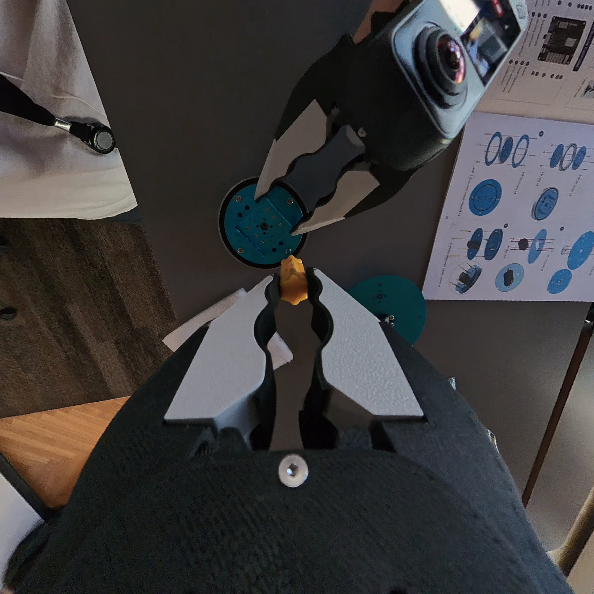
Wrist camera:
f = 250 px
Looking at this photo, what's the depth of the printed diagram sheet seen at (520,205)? It's about 0.300 m away.
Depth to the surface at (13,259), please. The depth is 1.321 m.
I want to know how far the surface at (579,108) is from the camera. Approximately 0.261 m.
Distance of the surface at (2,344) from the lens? It's about 1.485 m away.
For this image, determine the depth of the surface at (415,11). Its depth is about 0.076 m.
